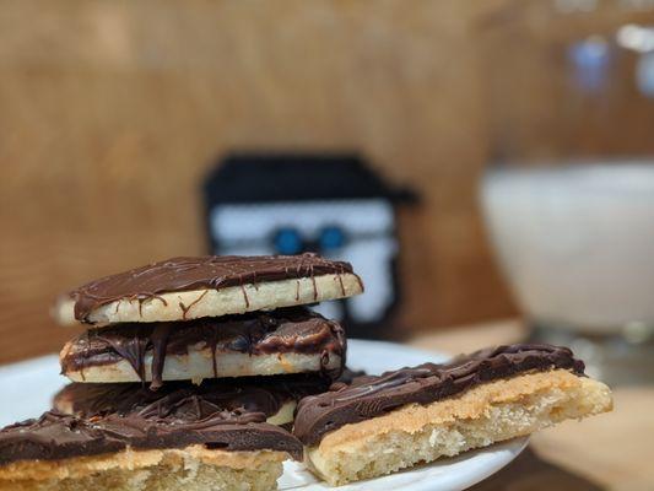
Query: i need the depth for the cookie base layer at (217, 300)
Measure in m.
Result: 0.262 m
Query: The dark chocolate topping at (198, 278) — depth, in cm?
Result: 26.4 cm
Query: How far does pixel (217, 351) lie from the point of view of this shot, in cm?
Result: 26.7 cm
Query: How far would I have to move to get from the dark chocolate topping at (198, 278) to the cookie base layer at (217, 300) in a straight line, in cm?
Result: 0.7 cm
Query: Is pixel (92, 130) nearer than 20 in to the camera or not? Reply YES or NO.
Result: YES
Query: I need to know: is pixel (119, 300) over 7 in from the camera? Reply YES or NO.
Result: YES
